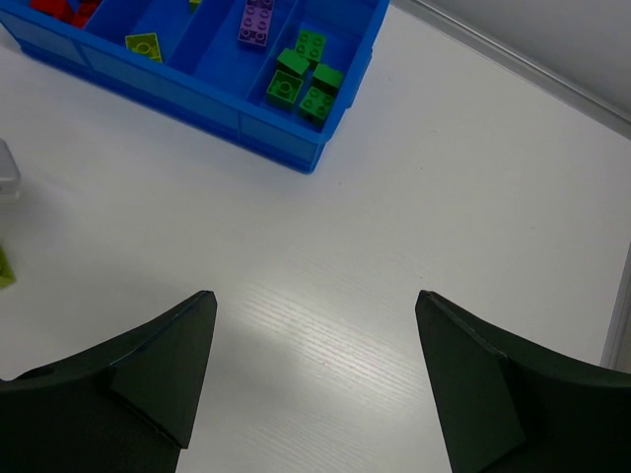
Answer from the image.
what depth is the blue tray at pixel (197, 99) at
~36.9 cm
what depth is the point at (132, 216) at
~38.9 cm
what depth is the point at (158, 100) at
~40.2 cm
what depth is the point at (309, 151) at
~38.4 cm
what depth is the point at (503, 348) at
~8.7 cm
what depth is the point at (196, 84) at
~34.2 cm
